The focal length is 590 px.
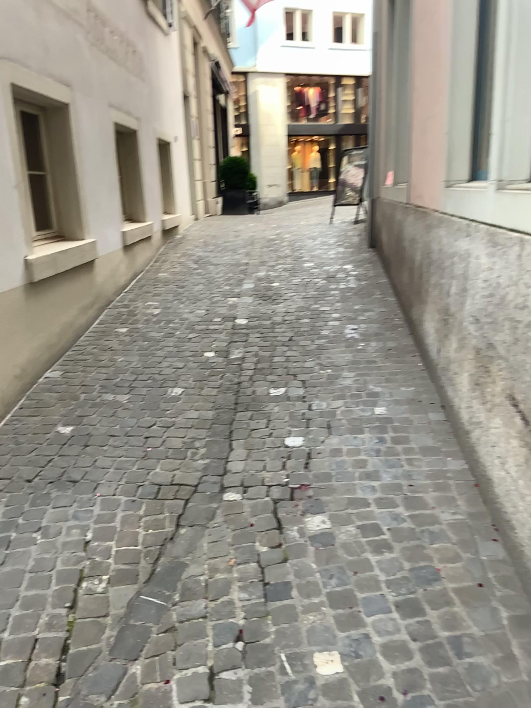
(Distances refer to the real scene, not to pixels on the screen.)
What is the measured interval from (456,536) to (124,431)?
5.94 ft

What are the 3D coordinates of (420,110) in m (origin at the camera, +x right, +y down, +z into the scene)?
(1.05, -1.58, 3.95)

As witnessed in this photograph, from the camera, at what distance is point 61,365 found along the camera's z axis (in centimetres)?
416

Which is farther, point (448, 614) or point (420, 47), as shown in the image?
point (420, 47)

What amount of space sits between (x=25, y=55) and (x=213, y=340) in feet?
7.85

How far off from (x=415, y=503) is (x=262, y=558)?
69 centimetres

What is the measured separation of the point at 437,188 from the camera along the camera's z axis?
3635mm

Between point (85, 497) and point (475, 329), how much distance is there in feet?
6.09

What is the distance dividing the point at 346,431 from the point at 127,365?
1773mm

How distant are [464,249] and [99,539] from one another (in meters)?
2.01

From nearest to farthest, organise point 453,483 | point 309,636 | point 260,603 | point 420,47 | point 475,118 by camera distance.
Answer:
point 309,636, point 260,603, point 453,483, point 475,118, point 420,47

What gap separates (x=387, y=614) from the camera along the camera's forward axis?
190 cm

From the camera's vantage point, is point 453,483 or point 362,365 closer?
point 453,483

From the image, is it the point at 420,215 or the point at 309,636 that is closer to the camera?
the point at 309,636

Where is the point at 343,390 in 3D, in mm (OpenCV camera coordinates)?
(479, 266, 3582)

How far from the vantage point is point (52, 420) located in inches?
132

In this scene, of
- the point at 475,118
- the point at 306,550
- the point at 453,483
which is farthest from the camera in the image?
the point at 475,118

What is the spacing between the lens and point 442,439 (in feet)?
9.63

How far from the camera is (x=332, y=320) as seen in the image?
488 cm

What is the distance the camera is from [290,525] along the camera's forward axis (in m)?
2.40

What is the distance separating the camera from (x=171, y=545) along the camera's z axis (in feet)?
7.74

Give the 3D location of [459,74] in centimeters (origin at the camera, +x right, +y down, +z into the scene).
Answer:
(110, -154, 333)

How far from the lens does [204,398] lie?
3.61 meters
